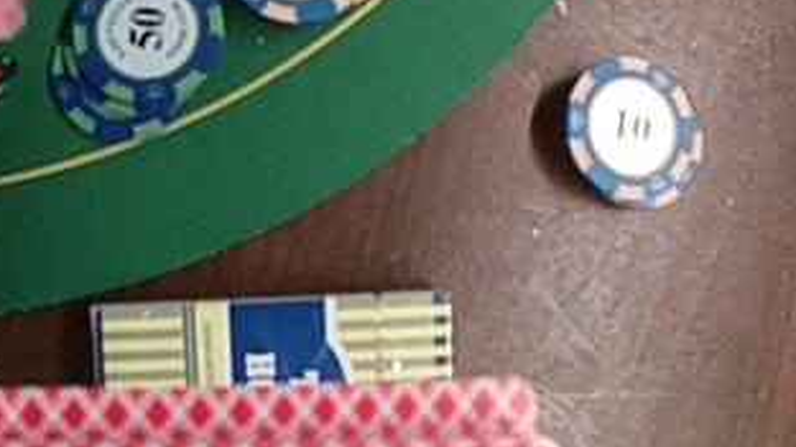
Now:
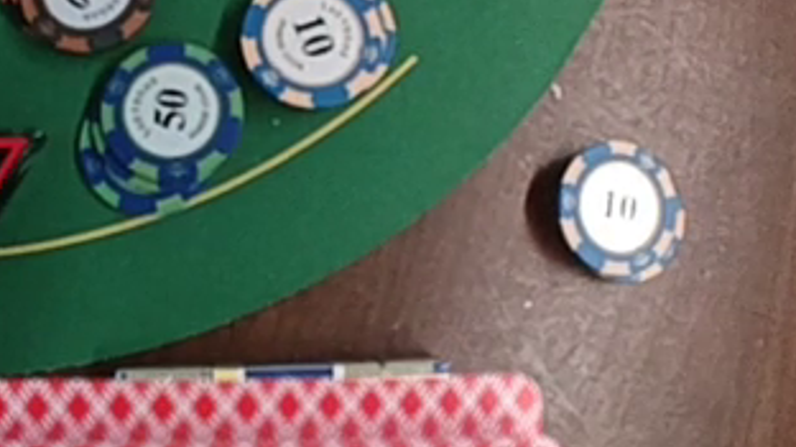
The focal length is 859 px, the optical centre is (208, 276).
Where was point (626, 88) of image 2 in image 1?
[636, 3]
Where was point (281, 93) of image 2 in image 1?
[264, 7]
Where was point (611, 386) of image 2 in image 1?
[627, 322]
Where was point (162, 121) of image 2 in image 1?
[137, 41]
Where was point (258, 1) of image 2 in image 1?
out of view
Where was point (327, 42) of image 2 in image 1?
out of view
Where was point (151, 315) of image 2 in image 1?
[131, 248]
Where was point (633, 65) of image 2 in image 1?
out of view
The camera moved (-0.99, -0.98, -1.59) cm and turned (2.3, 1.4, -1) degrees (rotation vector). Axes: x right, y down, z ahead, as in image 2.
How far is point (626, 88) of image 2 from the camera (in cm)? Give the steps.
Match in image 1: (636, 3)
Lens distortion: too large to triangulate
Depth ≈ 24.6 cm
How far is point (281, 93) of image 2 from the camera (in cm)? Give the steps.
Match in image 1: (264, 7)
Lens distortion: too large to triangulate
Depth ≈ 23.2 cm
